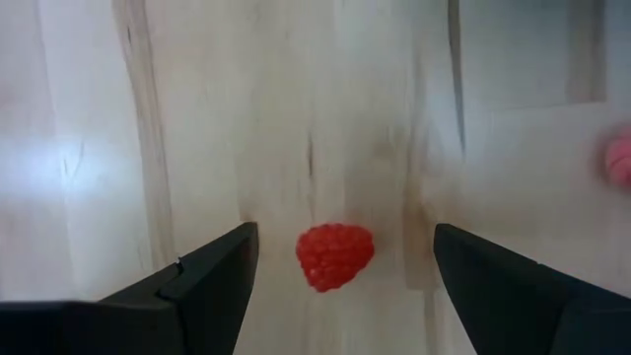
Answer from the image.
(1) Going by the picture from the wrist, should the gripper shift up or shift down to point at the tiny red berry?
Solution: down
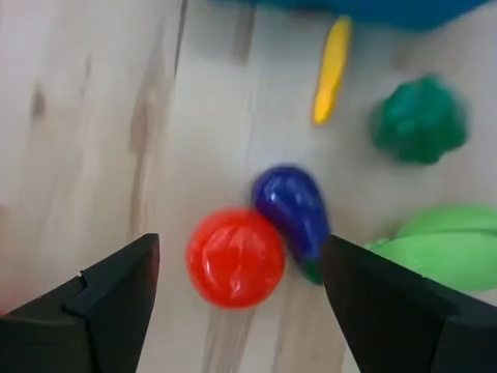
(2) Going by the picture from the wrist, should the gripper shift up or shift down to point at the red tomato at [235, 257]?
Solution: down
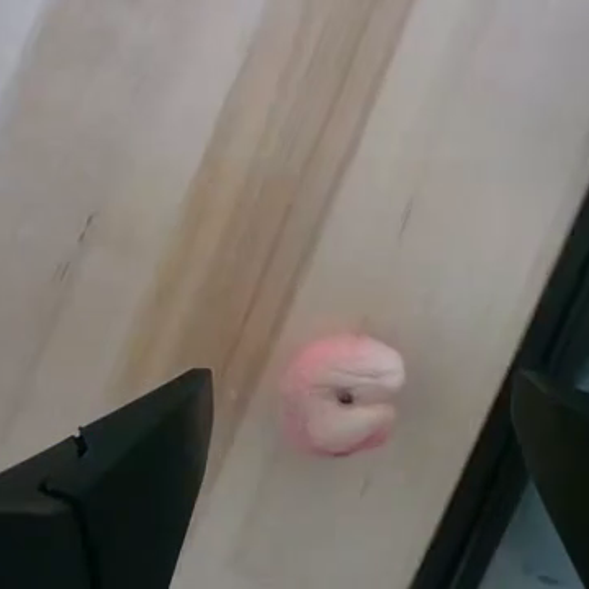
(3) Going by the picture from the wrist, should the gripper shift up or shift down to point at the small pink blob at [346, 393]?
Solution: down
